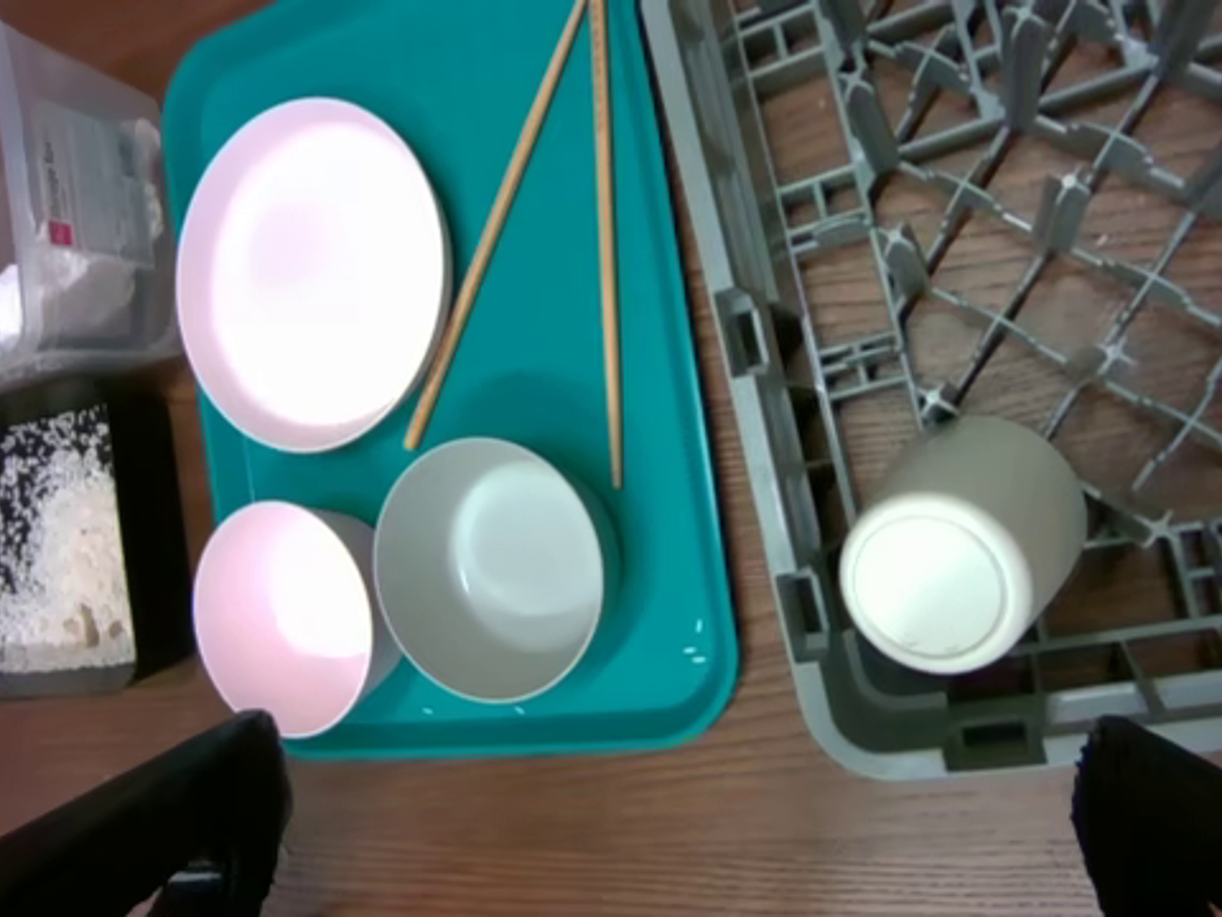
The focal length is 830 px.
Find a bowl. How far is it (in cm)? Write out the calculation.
Position in the image: (495, 543)
Opposite edges: (433, 682), (544, 458)
Apparent size = √((544 − 433)² + (682 − 458)²) = 250 px
Real size ≈ 11.6 cm
Depth = focal length × real size / apparent size = 830 × 11.6 / 250 = 38.5 cm
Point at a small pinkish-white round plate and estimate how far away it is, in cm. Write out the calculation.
Position in the image: (314, 258)
Opposite edges: (313, 100), (313, 452)
Apparent size = 452 − 100 = 352 px
Real size ≈ 18.5 cm
Depth = focal length × real size / apparent size = 830 × 18.5 / 352 = 43.6 cm
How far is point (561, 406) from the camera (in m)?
0.405
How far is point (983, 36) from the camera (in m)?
0.321
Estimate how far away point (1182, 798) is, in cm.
7.6
